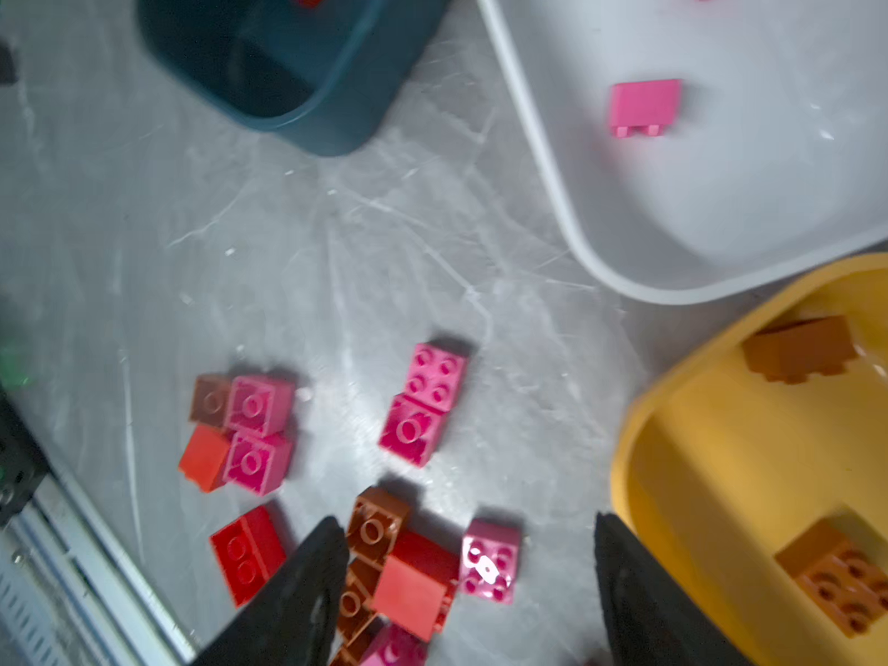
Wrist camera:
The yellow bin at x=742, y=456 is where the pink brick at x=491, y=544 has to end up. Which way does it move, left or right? Right.
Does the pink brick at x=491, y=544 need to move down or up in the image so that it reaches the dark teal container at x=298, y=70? Up.
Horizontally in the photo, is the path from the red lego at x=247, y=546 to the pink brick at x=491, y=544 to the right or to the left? Right.
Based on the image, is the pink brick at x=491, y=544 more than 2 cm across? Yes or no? Yes.
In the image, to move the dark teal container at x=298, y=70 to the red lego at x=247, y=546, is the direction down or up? Down.
